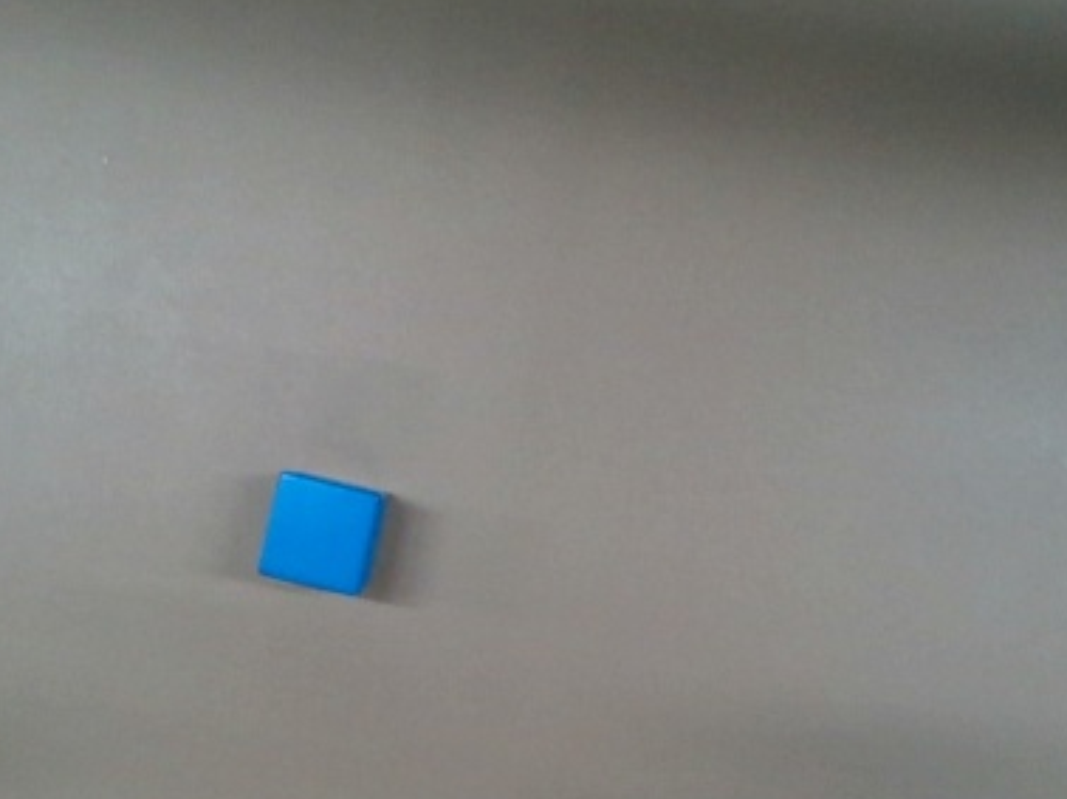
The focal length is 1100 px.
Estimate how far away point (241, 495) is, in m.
0.563
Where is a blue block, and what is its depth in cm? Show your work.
Location: (323, 540)
Edges: (268, 521), (376, 546)
Size in pixels = √((376 - 268)² + (546 - 521)²) = 111 px
Actual size ≈ 5.1 cm
Depth = focal length · actual size / size in pixels = 1100 · 5.1 / 111 = 50.5 cm
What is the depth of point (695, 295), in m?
0.557
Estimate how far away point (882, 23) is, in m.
0.554
